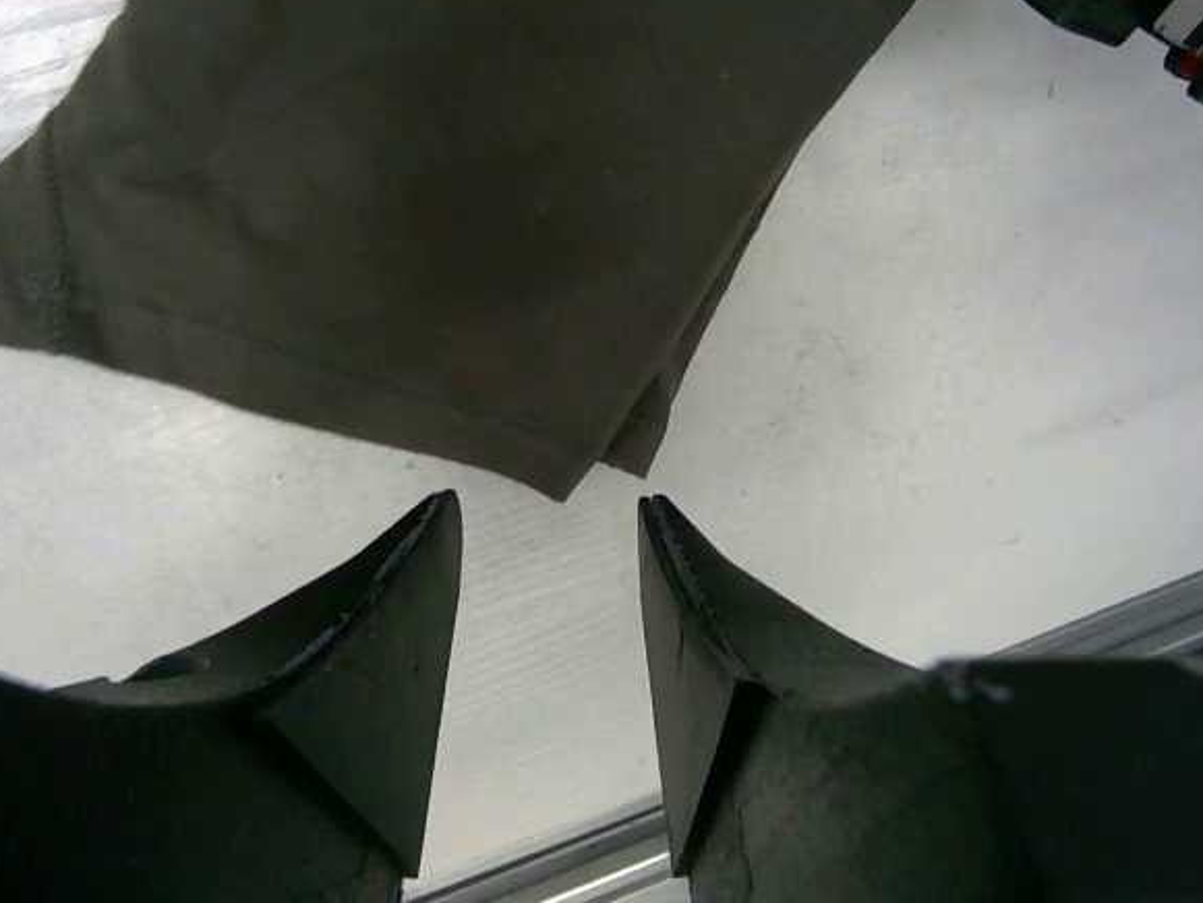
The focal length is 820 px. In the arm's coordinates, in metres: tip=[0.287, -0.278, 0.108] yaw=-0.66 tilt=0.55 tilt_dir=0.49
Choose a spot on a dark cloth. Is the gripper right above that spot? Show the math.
Dark cloth: pixel (421, 179)
Spot straight below the gripper: (490, 362)
Offset right in the picture ≈ -0.016 m
Offset up in the picture ≈ 0.050 m
Picture right, in the arm's axes = (cos(yaw), sin(yaw)) = (cos(-0.66), sin(-0.66)) = (0.790, -0.613)
Picture up, in the arm's axes = (-sin(yaw), cos(yaw)) = (0.613, 0.790)
Move = offset right × picture right + offset up × picture up = -0.016 × (0.790, -0.613) + 0.050 × (0.613, 0.790) = (0.018, 0.049) m
Goal = tip + move = (0.287, -0.278) + (0.018, 0.049) = (0.305, -0.229) m
Length of the move = √(0.018² + 0.049²) = 0.052 m
Lined up (within 0.02 m)? 0.052 ≥ 0.02, so no
